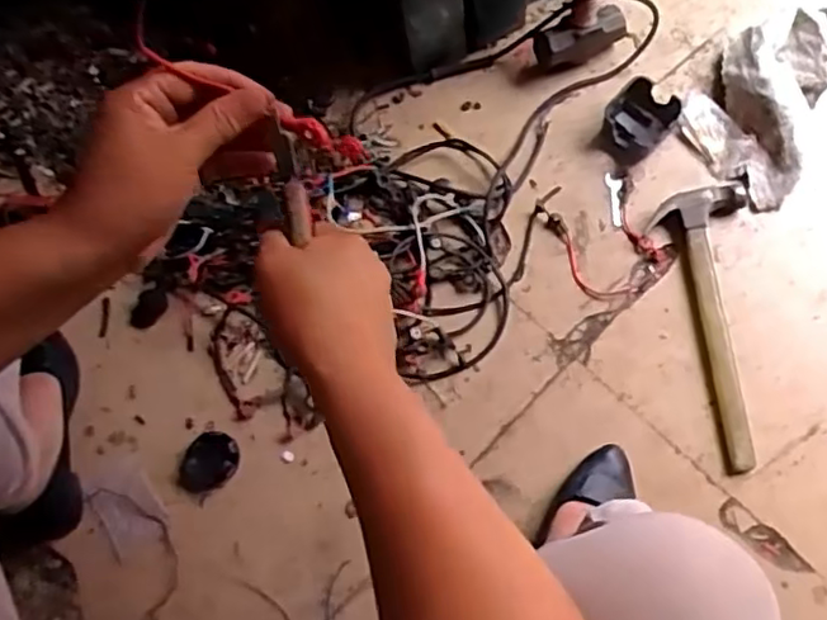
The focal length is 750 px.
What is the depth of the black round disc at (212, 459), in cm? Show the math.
Edges: (208, 430), (208, 493)
Physical span ≈ 6.9 cm
Span in pixels = 493 - 430 = 63 px
Depth = focal length × physical span / span in pixels = 750 × 6.9 / 63 = 82.1 cm
